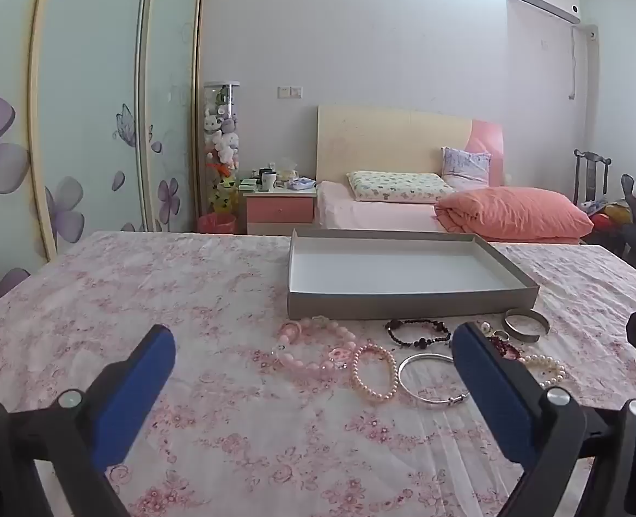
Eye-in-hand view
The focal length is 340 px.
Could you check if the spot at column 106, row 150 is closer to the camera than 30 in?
no

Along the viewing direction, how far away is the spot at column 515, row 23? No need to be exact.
75 in

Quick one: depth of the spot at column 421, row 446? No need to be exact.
8 in

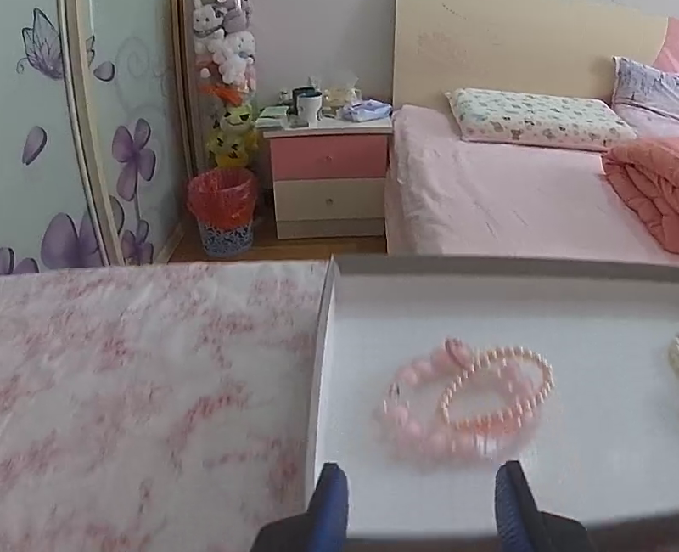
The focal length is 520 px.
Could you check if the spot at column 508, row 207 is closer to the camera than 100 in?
yes

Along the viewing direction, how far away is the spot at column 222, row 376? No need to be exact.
12 in

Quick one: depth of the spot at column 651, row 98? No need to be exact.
71 in

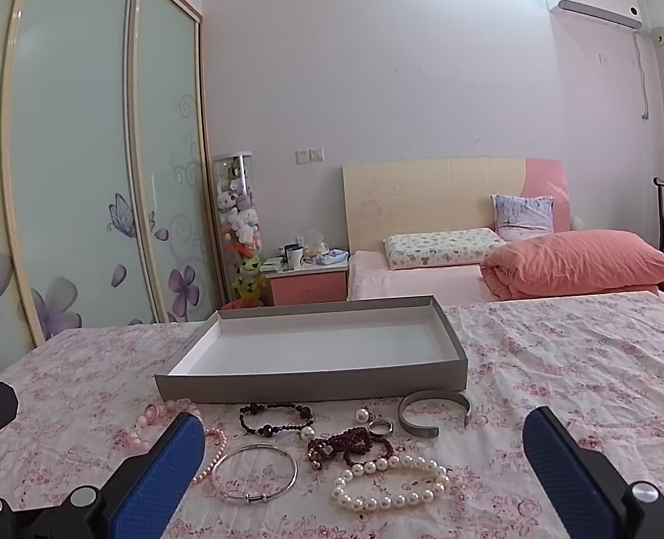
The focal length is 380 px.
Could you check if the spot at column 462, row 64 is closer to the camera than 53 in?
no

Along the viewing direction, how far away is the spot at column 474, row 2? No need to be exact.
79 in

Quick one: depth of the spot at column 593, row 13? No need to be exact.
72 in

